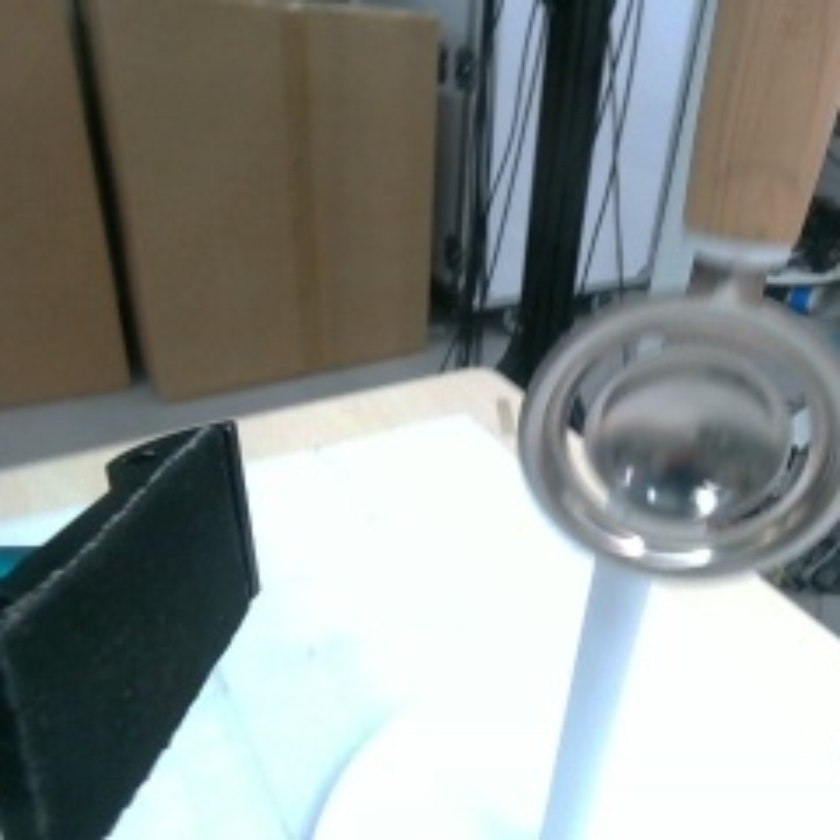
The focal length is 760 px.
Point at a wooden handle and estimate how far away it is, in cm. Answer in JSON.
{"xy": [782, 40], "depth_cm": 12.3}
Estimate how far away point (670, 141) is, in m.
2.530
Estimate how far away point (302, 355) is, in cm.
203.9
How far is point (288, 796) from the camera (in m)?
0.347
